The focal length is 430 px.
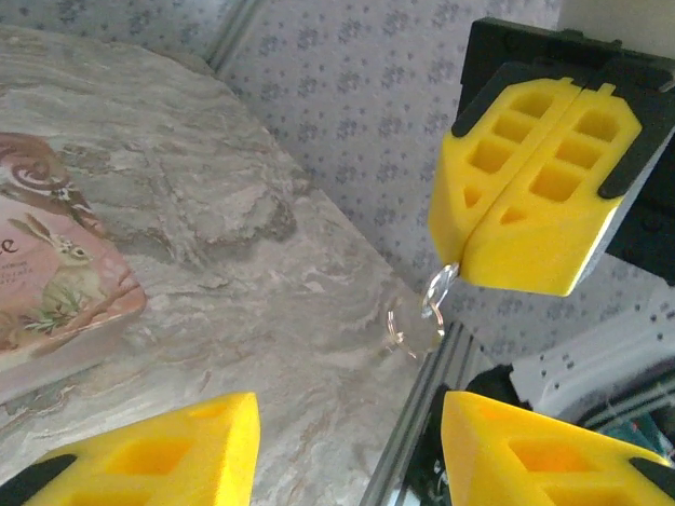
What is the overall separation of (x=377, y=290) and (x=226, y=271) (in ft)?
0.944

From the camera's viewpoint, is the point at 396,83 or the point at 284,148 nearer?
the point at 396,83

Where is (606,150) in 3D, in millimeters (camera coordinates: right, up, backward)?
(71, 27, -109)

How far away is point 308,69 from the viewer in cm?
82.7

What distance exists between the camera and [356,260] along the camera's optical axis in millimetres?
732

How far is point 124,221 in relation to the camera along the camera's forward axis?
46.0 centimetres

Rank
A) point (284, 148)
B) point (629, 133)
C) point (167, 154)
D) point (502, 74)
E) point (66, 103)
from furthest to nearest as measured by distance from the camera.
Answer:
point (284, 148)
point (167, 154)
point (66, 103)
point (502, 74)
point (629, 133)

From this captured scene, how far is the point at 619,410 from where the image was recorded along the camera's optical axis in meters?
0.716

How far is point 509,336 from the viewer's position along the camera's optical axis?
32.05 inches

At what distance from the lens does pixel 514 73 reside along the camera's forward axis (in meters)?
0.132

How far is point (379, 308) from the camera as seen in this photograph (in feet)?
2.246

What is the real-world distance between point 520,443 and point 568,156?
81 millimetres

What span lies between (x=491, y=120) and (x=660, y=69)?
0.159 feet

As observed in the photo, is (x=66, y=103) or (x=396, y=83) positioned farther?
(x=396, y=83)

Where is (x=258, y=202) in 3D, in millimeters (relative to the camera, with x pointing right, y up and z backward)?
(-120, 77, -651)

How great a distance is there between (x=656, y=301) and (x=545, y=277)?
15.57 inches

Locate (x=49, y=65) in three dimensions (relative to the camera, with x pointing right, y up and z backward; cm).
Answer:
(-36.6, 23.8, -53.9)

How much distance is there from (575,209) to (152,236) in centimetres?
45.5

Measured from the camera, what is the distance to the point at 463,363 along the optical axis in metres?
0.750

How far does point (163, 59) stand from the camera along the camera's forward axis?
735mm

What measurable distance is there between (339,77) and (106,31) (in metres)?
0.391

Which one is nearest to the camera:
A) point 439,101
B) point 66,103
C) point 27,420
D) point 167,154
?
point 27,420
